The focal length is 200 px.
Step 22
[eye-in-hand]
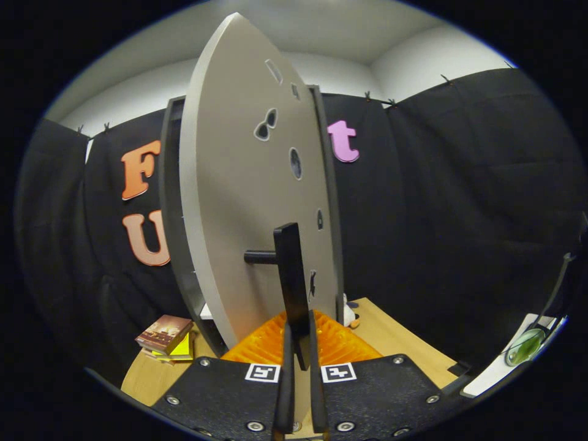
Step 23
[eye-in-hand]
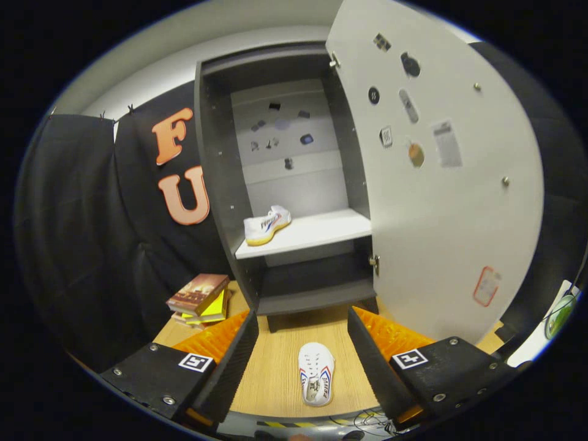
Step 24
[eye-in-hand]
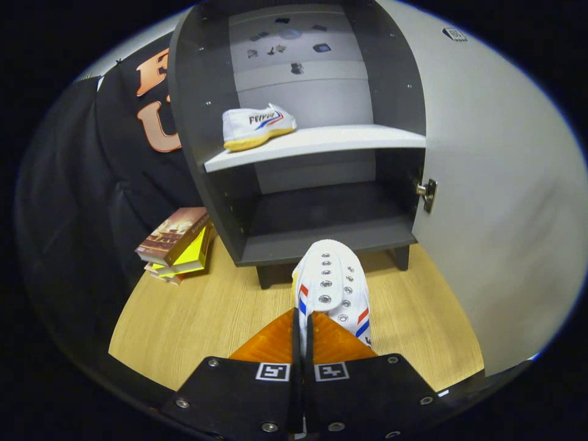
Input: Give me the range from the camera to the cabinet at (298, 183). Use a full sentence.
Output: The distance between the camera and the cabinet at (298, 183) comes out to 560 mm.
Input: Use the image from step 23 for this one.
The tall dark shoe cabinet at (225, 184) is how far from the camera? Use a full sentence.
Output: The tall dark shoe cabinet at (225, 184) has a depth from the camera of 482 mm.
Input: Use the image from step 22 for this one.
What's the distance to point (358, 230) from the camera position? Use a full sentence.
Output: In camera coordinates, point (358, 230) has a depth of 930 mm.
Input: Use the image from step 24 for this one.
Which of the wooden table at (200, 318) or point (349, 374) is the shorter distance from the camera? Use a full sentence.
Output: Of the wooden table at (200, 318) and point (349, 374), the one in front from the camera's view is point (349, 374).
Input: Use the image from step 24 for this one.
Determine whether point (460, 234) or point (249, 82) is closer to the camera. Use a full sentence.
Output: Between point (460, 234) and point (249, 82), the lens is nearest to point (460, 234).
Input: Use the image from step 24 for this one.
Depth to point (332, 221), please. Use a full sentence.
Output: The distance between the camera and point (332, 221) comes out to 404 mm.
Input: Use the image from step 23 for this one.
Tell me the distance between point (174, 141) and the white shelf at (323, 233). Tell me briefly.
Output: Straight-line distance, point (174, 141) to the white shelf at (323, 233): 860 mm.
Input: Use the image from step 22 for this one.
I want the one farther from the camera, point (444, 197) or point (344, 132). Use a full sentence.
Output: Between point (444, 197) and point (344, 132), the one lying at greater depth is point (344, 132).
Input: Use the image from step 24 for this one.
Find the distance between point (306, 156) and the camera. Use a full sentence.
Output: Seen from the camera, point (306, 156) lies at a depth of 515 mm.
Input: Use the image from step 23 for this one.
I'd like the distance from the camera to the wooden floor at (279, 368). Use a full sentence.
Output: The camera is separated from the wooden floor at (279, 368) by 369 mm.
